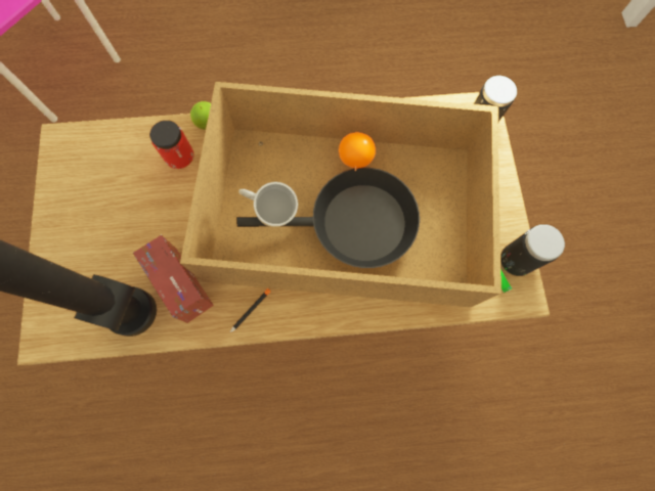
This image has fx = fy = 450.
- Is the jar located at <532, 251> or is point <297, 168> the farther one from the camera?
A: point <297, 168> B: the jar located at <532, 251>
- A: point <297, 168>
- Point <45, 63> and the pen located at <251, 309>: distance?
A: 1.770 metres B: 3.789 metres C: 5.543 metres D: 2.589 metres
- A: 1.770 metres
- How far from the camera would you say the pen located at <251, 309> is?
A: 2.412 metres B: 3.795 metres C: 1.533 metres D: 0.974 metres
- D: 0.974 metres
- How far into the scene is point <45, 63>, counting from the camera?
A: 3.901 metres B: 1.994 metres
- B: 1.994 metres
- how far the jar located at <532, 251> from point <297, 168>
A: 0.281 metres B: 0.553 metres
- B: 0.553 metres
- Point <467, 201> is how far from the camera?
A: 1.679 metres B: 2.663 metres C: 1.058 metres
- C: 1.058 metres
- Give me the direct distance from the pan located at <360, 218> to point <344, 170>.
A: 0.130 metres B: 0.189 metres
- A: 0.130 metres
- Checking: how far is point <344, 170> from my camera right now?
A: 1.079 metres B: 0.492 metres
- A: 1.079 metres
